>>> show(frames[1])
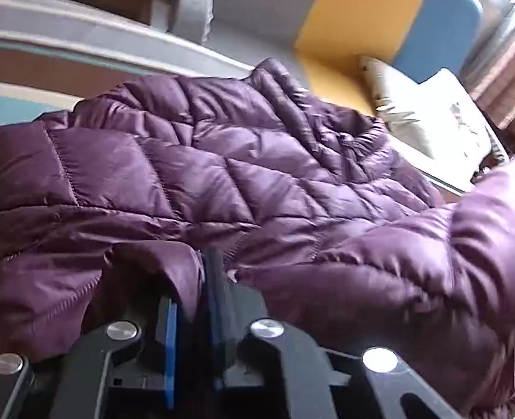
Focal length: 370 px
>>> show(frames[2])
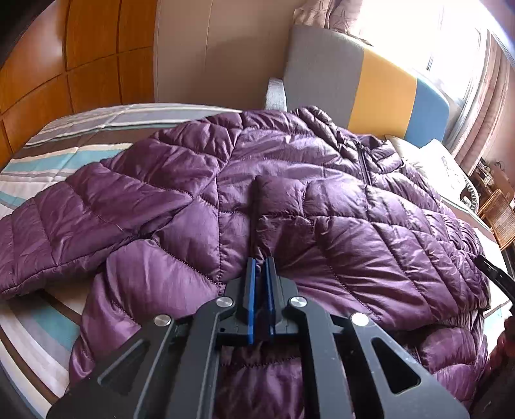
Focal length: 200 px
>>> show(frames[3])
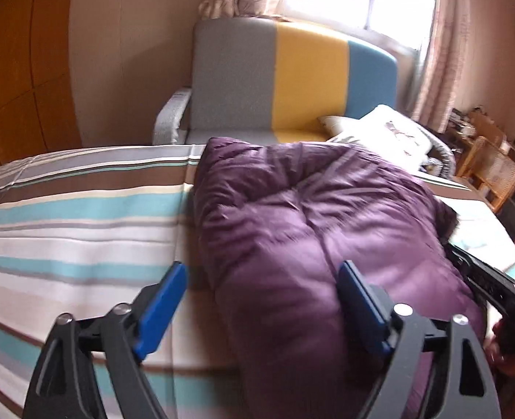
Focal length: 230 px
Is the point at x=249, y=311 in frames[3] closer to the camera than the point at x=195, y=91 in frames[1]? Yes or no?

Yes

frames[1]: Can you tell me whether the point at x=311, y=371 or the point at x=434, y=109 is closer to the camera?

The point at x=311, y=371

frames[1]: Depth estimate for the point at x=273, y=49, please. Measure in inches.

37.1 inches

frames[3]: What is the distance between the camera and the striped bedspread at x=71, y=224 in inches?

7.8 inches

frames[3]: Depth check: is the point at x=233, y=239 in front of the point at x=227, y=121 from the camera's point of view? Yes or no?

Yes

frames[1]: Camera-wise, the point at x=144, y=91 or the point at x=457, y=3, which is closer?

The point at x=144, y=91

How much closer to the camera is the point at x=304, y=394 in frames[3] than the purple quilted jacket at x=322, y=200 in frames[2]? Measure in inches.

3.1 inches

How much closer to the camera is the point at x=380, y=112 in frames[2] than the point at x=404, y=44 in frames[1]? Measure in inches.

13.6 inches

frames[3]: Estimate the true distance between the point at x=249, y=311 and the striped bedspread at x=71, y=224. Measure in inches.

9.3 inches

